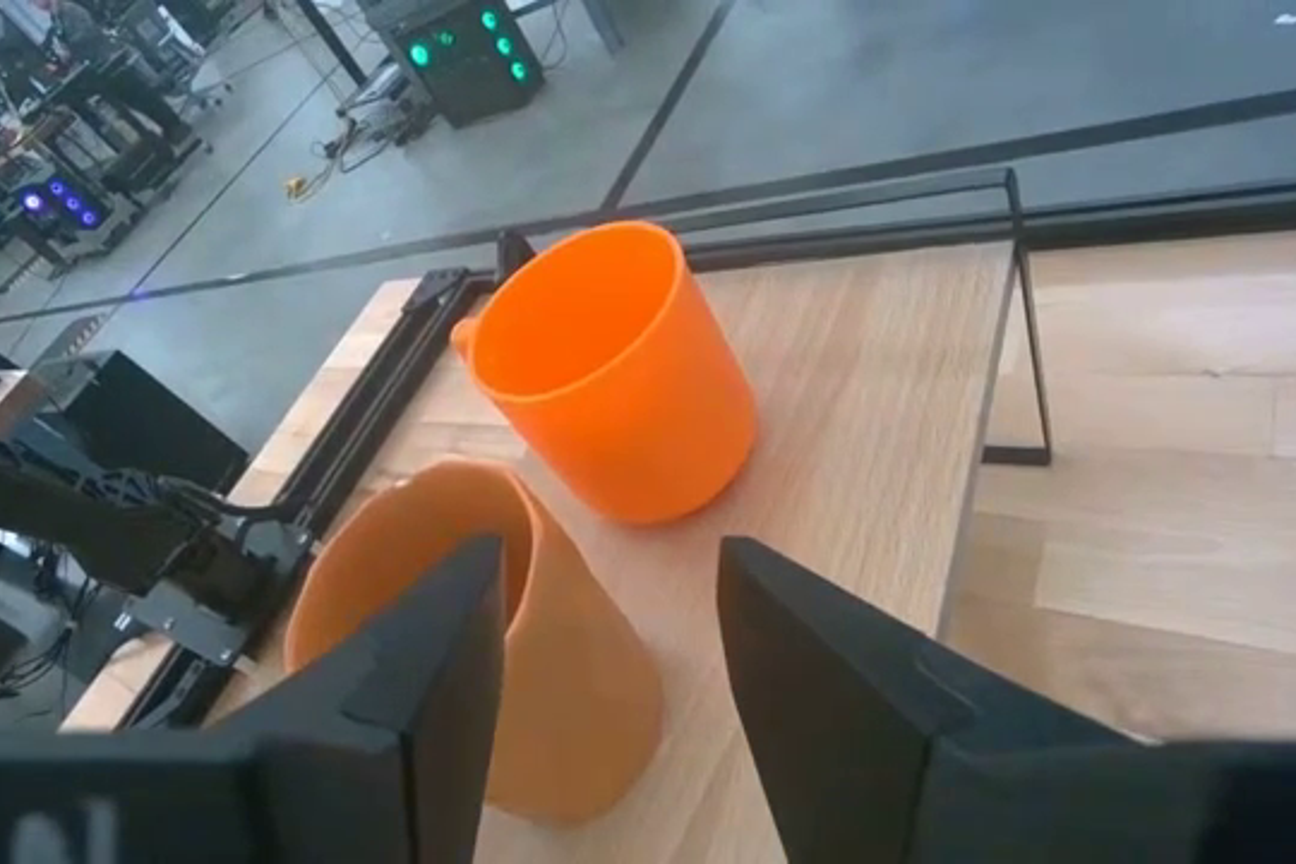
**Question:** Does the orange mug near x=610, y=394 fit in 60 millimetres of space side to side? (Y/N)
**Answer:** N.

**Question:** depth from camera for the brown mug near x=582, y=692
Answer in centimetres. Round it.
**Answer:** 22

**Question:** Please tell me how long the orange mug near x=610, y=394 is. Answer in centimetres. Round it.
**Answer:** 12

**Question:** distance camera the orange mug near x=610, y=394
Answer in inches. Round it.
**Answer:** 10

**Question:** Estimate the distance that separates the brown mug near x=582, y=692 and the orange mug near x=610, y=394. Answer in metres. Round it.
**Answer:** 0.09

